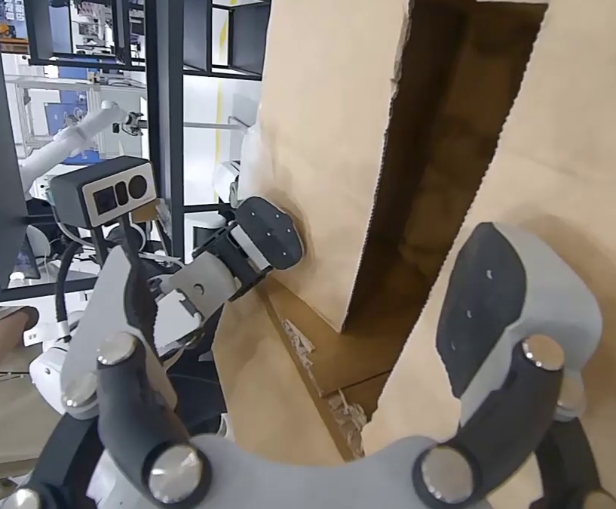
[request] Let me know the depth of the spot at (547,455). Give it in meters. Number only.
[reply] 0.080
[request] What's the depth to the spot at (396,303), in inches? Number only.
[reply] 12.5
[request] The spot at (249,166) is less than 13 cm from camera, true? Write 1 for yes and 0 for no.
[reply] 0
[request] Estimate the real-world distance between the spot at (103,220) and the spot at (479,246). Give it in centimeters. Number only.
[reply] 24.5
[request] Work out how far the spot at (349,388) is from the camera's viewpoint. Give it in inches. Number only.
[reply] 9.9
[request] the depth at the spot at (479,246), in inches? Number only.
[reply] 3.6
